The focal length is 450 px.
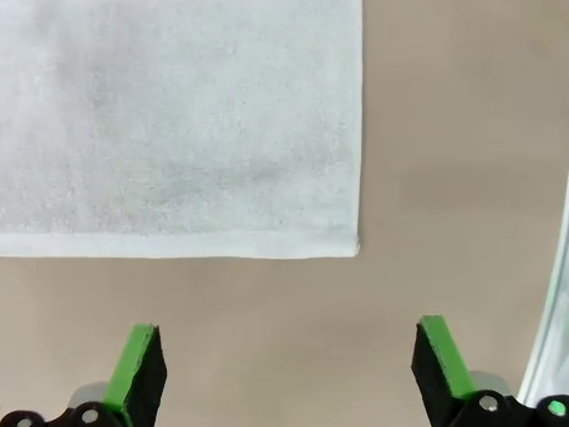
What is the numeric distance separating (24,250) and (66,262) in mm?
38

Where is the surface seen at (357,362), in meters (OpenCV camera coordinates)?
(0.055, 0.112, 0.323)

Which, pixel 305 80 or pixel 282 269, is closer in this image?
pixel 305 80

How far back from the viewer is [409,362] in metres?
0.322

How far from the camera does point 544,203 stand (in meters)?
0.285

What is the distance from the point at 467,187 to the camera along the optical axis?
0.928 ft

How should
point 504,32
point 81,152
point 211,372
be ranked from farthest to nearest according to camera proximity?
point 211,372 > point 81,152 > point 504,32

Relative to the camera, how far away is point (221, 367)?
1.068 ft

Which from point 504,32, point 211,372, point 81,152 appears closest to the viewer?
point 504,32

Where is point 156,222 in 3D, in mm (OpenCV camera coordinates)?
(-85, 6, 292)

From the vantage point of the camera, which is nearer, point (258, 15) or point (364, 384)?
point (258, 15)

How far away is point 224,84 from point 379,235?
0.139 meters

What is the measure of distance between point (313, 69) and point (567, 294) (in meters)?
0.415

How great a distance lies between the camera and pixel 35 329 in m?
0.321

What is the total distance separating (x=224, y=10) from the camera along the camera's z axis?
25.3cm

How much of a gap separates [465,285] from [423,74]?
151 millimetres

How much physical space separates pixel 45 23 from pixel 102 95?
0.222 feet

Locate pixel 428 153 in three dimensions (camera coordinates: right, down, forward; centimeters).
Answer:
(9.2, -3.8, 27.7)

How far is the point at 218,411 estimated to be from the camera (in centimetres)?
33.9

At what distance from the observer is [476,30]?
0.831ft

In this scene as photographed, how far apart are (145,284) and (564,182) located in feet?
1.011

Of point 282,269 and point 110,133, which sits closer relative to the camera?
point 110,133

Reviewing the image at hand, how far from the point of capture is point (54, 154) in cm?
28.0
